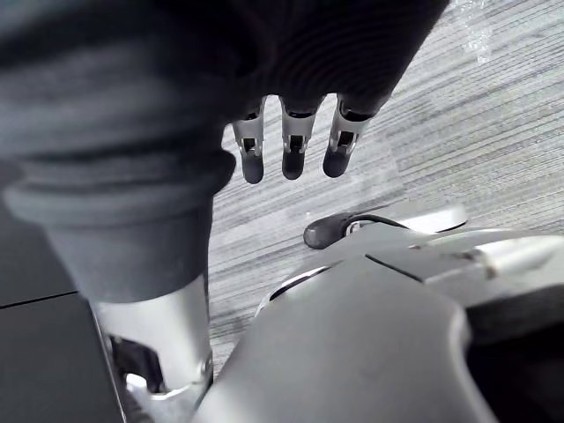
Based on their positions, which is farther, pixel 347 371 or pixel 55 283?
pixel 55 283

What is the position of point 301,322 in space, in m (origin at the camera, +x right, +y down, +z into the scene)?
(0.011, 0.041, 0.107)

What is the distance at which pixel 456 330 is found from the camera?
8.0 centimetres

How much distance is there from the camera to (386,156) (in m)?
0.52

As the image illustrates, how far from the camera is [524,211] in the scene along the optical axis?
440 mm

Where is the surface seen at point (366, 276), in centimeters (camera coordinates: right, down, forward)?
(4.4, 2.6, 12.5)

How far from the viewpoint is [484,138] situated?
461 millimetres

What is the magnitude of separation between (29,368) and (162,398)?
435 millimetres

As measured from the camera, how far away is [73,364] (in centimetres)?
40.8

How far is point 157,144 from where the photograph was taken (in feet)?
0.16

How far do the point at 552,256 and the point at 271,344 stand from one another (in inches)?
4.56

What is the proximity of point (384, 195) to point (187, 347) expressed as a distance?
0.51 m

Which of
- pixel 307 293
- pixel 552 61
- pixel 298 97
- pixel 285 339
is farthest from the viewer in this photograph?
pixel 552 61

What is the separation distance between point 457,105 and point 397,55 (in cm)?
53.8

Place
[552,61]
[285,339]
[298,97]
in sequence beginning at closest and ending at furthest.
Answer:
1. [298,97]
2. [285,339]
3. [552,61]

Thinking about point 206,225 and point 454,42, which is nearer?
point 206,225

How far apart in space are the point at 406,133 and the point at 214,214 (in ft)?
1.50

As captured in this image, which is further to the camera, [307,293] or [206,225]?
[307,293]

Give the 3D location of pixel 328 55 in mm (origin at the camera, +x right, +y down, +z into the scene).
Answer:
(13, -39, 62)

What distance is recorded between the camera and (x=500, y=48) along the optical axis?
1.487 ft

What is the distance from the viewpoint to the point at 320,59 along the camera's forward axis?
63 millimetres

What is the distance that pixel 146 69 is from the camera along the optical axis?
42mm

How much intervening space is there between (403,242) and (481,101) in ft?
1.50
